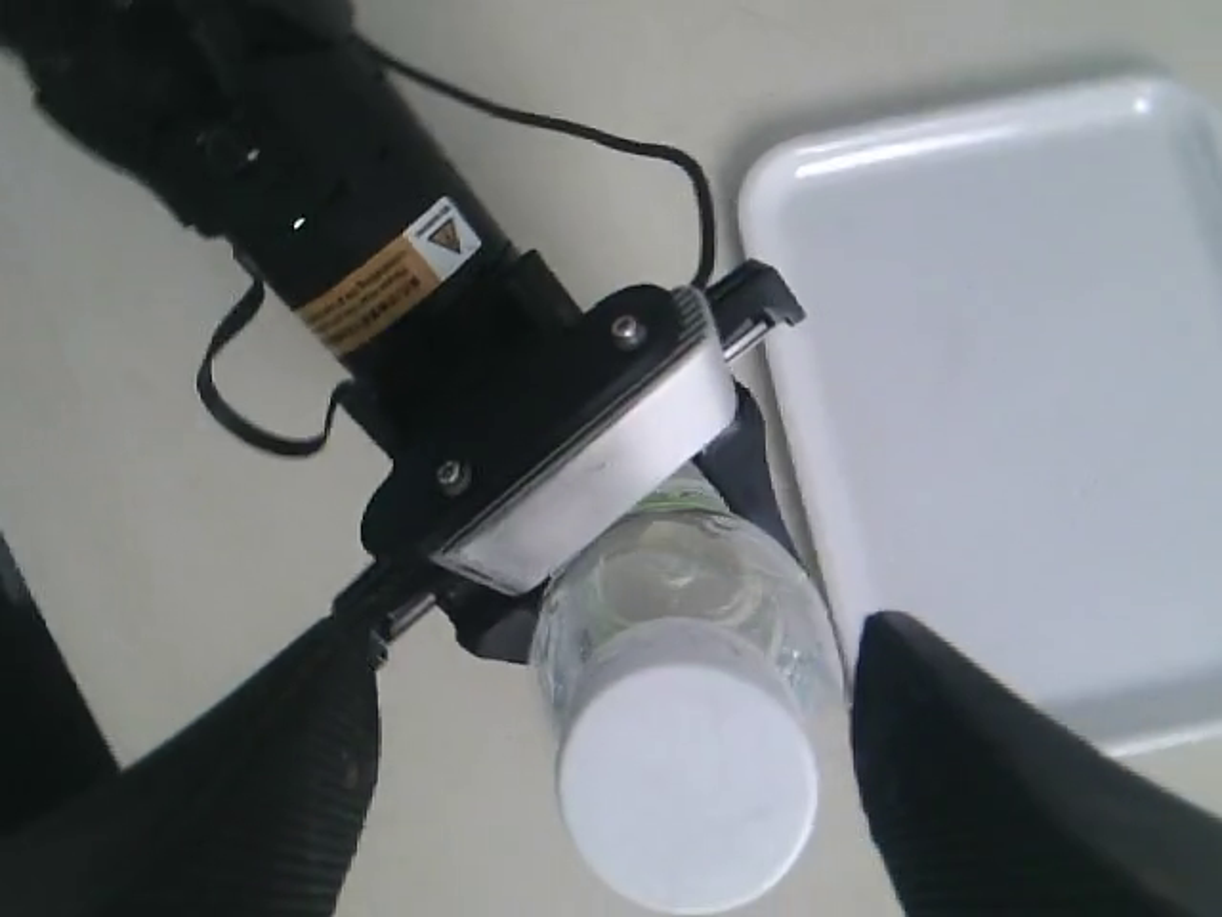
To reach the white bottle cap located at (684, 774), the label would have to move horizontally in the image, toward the right.
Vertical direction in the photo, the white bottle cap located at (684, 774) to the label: up.
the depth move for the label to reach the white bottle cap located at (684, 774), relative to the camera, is closer
